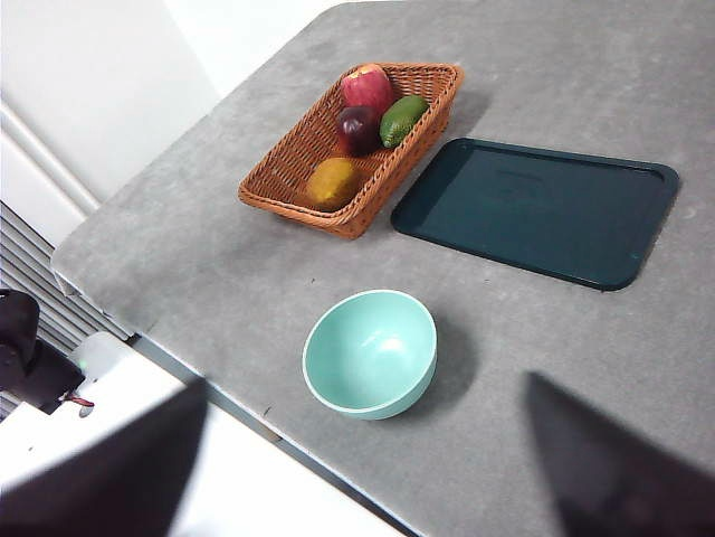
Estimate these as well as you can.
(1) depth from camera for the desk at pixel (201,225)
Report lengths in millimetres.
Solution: ~722 mm
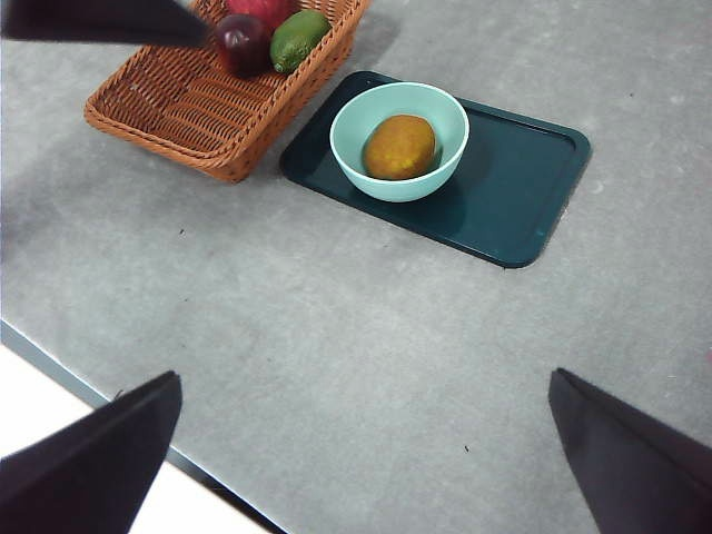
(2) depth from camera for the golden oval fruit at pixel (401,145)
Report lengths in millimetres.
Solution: ~441 mm
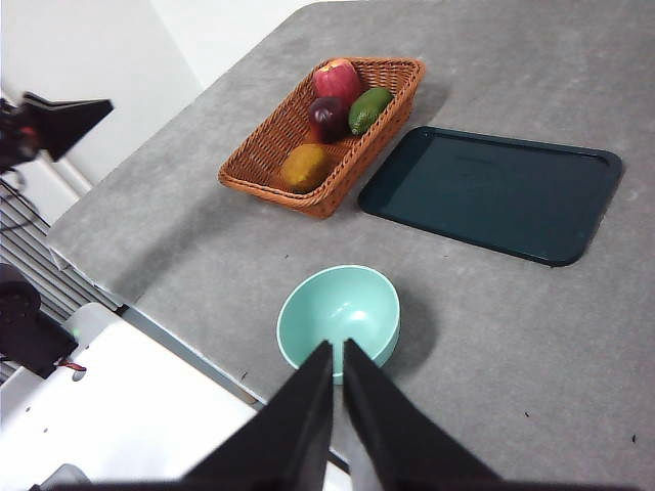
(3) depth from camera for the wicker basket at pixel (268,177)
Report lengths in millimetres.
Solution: ~684 mm
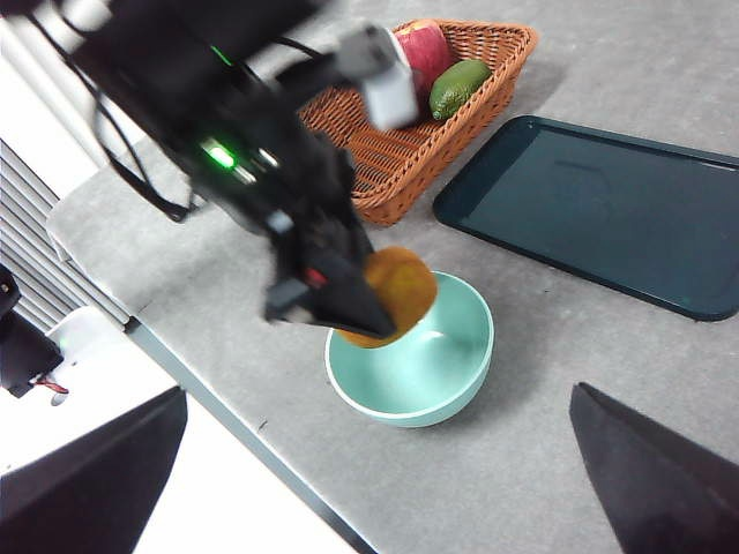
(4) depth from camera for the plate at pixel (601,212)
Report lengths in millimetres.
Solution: ~447 mm
